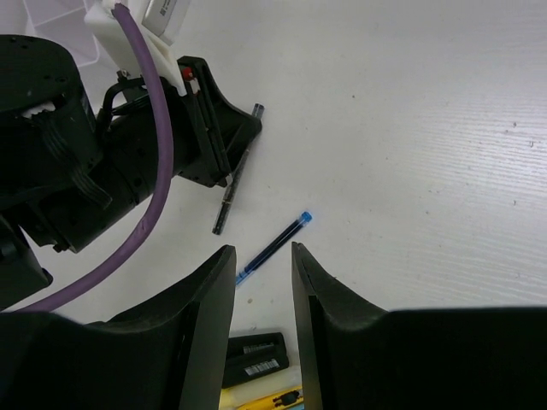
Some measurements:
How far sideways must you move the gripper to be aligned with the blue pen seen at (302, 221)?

Roughly 1.3 inches to the right for the blue pen seen at (302, 221).

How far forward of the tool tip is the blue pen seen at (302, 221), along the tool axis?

Looks like 4.4 inches.

